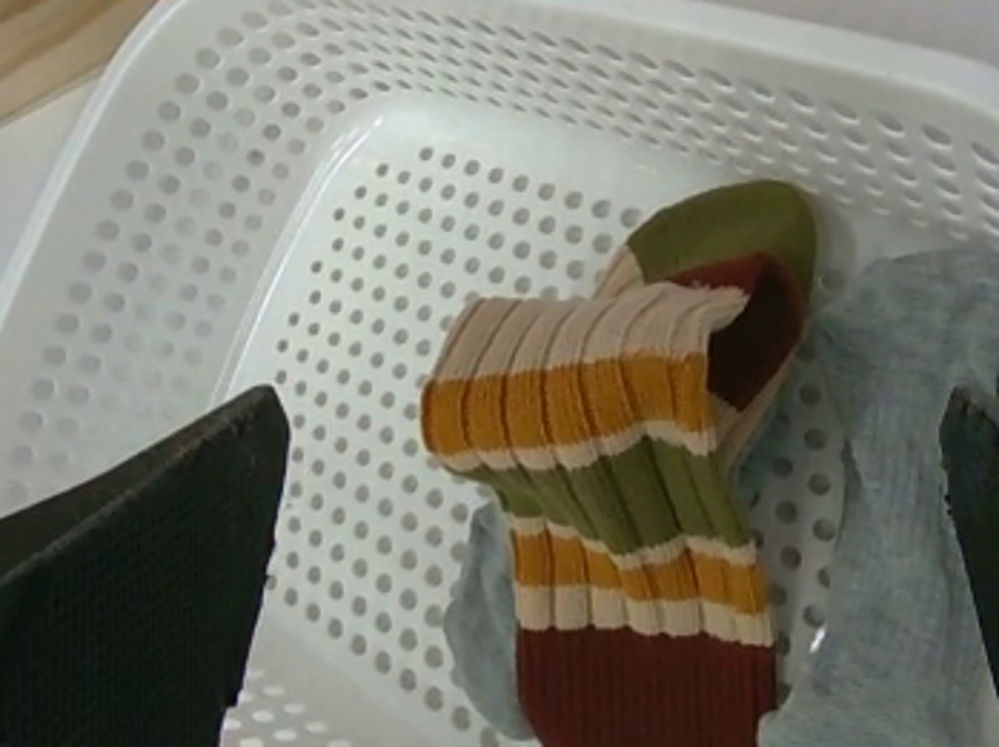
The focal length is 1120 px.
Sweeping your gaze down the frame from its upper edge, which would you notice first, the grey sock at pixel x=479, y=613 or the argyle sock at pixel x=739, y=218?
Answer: the argyle sock
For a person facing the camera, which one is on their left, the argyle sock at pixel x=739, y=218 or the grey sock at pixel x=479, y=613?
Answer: the argyle sock
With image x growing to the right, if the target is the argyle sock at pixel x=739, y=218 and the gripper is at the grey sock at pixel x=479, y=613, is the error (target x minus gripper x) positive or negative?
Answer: positive
